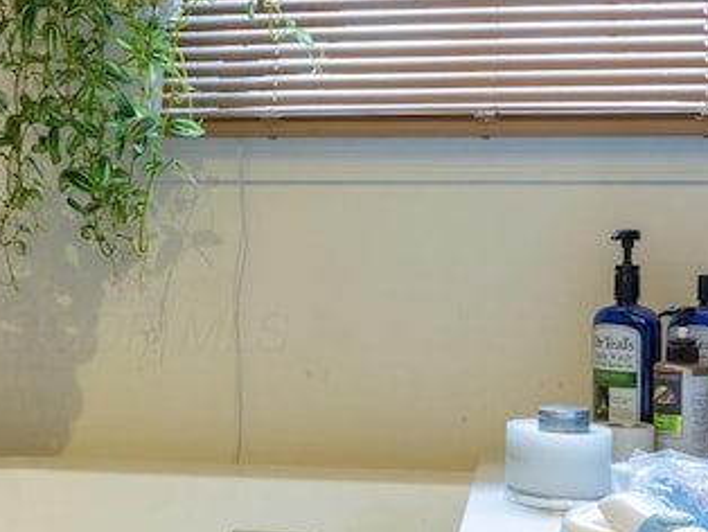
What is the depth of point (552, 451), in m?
1.620
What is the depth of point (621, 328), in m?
1.831
